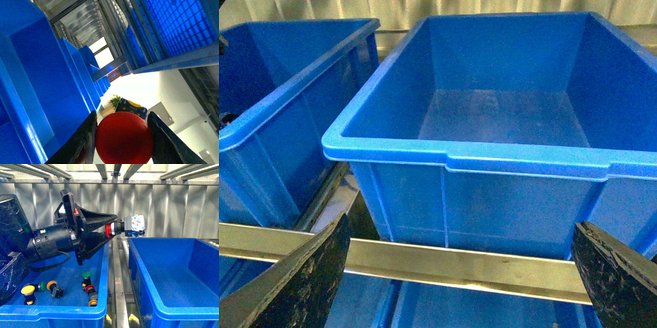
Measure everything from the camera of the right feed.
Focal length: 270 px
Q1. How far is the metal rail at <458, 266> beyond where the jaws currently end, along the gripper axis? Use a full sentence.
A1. Projected onto the approach axis, the distance from the fingertips to the metal rail at <458, 266> comes to 5.4 inches.

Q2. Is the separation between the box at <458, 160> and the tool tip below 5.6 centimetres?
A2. no

